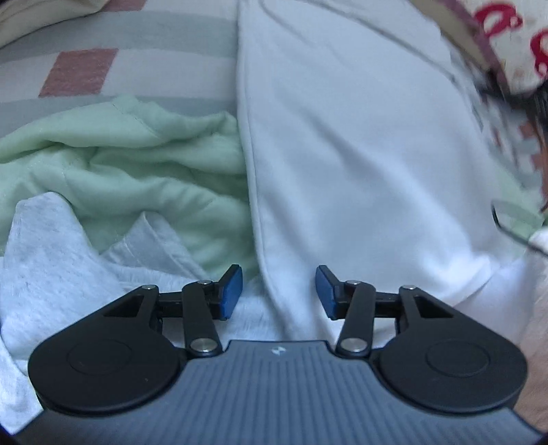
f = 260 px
[request] distance from camera to the spot at pixel x=108, y=312?
A: 0.034 meters
B: 0.071 meters
C: 0.017 meters
[reply] B
[request] distance from camera to the spot at pixel x=393, y=414?
A: 0.036 meters
B: 0.012 meters
C: 0.017 meters
D: 0.025 meters
[reply] A
[request] distance from camera to the spot at pixel x=247, y=139?
A: 0.089 meters
B: 0.171 meters
[reply] B
[request] distance from camera to the spot at pixel x=464, y=90?
A: 0.905 meters
B: 0.434 meters
[reply] B
[request] distance from camera to the spot at pixel x=249, y=248?
A: 0.169 meters
B: 0.665 meters
C: 0.336 meters
D: 0.085 meters
[reply] A
[request] distance from camera to the spot at pixel x=69, y=226?
A: 0.061 meters
B: 0.031 meters
C: 0.118 meters
D: 0.232 meters
[reply] C
[request] What depth does the camera see the spot at pixel x=367, y=108 at?
A: 0.112 meters
B: 0.239 meters
[reply] B
